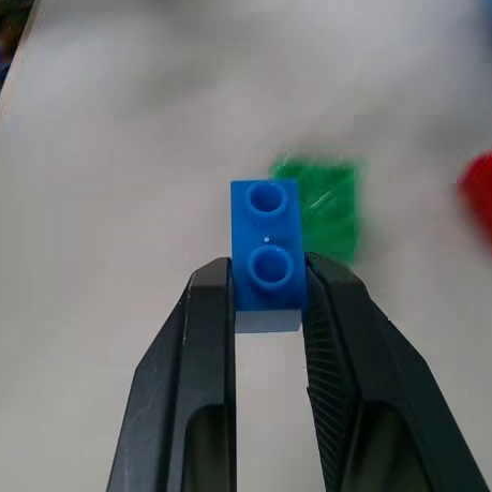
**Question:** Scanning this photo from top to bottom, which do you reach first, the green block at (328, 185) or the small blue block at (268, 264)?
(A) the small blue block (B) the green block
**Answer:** B

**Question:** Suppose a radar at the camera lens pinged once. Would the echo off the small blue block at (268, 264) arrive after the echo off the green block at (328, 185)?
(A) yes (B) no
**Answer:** B

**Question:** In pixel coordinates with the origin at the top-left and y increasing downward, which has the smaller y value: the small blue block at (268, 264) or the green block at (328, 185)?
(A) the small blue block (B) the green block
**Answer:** B

